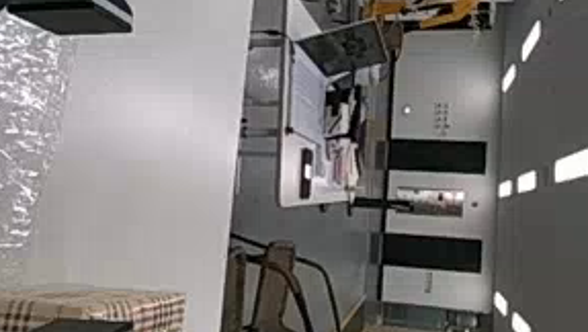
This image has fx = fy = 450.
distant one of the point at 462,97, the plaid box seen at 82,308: point at 462,97
